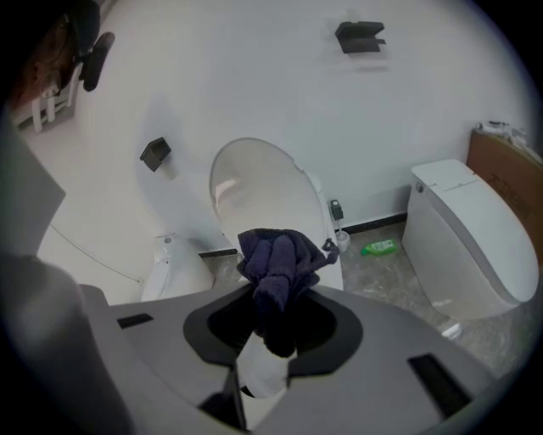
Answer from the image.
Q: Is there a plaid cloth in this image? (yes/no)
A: No
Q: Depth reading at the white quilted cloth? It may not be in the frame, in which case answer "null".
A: null
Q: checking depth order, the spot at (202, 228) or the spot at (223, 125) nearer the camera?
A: Comparing the spot at (202, 228) and the spot at (223, 125), the smaller distance from the camera belongs to the spot at (223, 125).
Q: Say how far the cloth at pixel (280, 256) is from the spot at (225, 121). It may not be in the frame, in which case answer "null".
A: In the real scene, the cloth at pixel (280, 256) and the spot at (225, 121) are separated by 26.0 inches, point to point.
